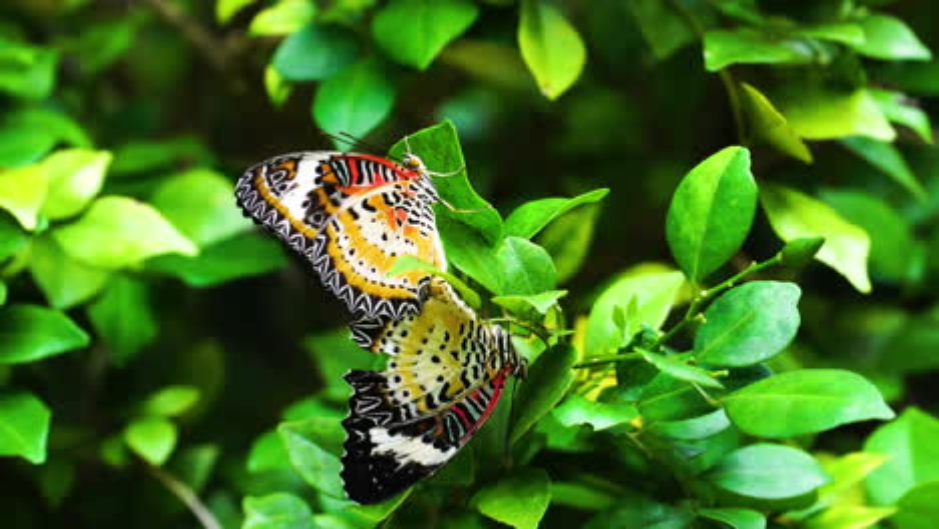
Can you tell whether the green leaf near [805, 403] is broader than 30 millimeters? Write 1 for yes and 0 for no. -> 0
